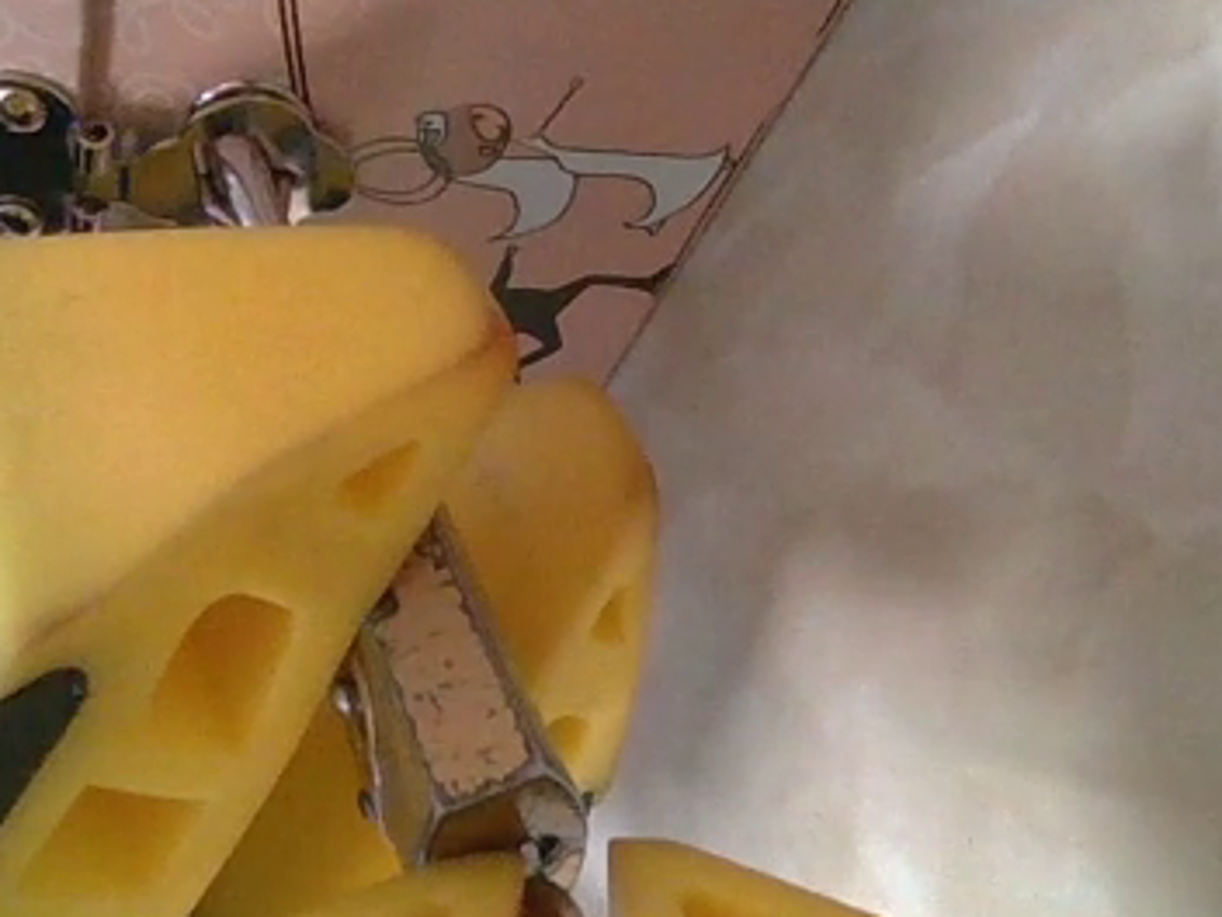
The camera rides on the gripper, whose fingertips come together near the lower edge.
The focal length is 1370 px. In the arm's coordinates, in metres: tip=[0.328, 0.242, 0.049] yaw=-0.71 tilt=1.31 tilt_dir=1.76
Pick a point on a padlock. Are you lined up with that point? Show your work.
Padlock: pixel (449, 724)
Going straight down, the gripper lands at: (565, 909)
Gap right in the image ≈ 0.003 m
Gap up in the image ≈ 0.013 m
Image right, in the arm's axes = (cos(yaw), sin(yaw)) = (cos(-0.71), sin(-0.71)) = (0.758, -0.652)
Image up, in the arm's axes = (-sin(yaw), cos(yaw)) = (0.652, 0.758)
Move = gap right * image right + gap up * image up = 0.003 * (0.758, -0.652) + 0.013 * (0.652, 0.758) = (0.011, 0.008) m
Target = tip + move = (0.328, 0.242) + (0.011, 0.008) = (0.339, 0.250) m
Length of the move = sqrt(0.011^2 + 0.008^2) = 0.014 m
Lined up (within 0.02 m)? 0.014 < 0.02, so yes
